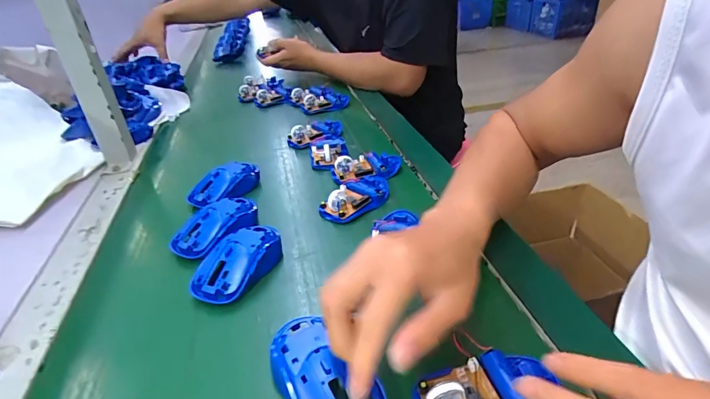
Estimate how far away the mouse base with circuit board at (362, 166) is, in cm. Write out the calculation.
Edge pixels: (331, 170), (401, 163)
Real span ≈ 10.1 cm
Span in the image = √((401 - 331)² + (170 - 163)²) = 70 px
Focal length ≈ 400 px
Distance = focal length × real span / span in the image = 400 × 10.1 / 70 = 57.7 cm
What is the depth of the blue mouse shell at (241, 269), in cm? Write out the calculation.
Edge pixels: (195, 298), (275, 229)
Real span ≈ 10.9 cm
Span in the image = √((275 - 195)² + (298 - 229)²) = 106 px
Distance = focal length × real span / span in the image = 400 × 10.9 / 106 = 41.1 cm
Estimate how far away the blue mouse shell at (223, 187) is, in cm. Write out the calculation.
Edge pixels: (187, 197), (260, 177)
Real span ≈ 10.6 cm
Span in the image = √((260 - 187)² + (197 - 177)²) = 76 px
Distance = focal length × real span / span in the image = 400 × 10.6 / 76 = 55.8 cm
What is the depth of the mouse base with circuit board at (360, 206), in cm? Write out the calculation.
Edge pixels: (321, 216), (388, 182)
Real span ≈ 9.5 cm
Span in the image = √((388 - 321)² + (216 - 182)²) = 75 px
Distance = focal length × real span / span in the image = 400 × 9.5 / 75 = 50.7 cm
